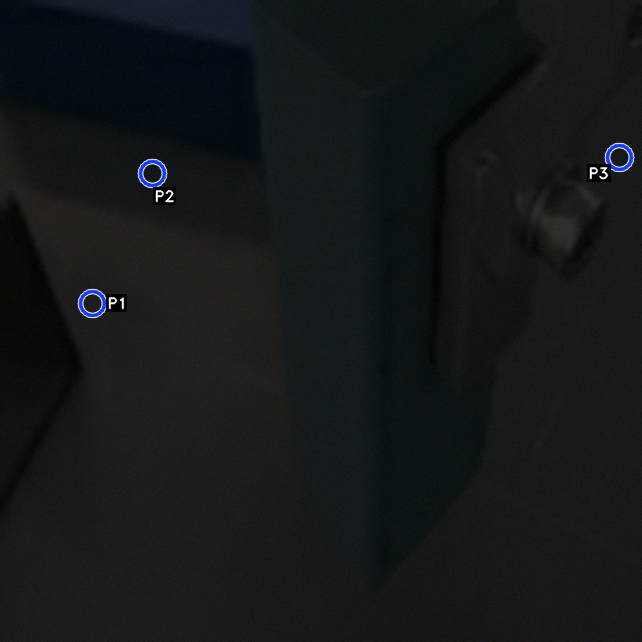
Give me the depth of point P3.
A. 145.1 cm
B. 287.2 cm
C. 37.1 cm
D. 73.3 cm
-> C
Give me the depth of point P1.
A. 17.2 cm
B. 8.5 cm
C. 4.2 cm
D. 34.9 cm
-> D
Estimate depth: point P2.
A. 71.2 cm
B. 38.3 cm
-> B
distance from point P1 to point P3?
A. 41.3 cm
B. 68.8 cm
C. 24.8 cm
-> C
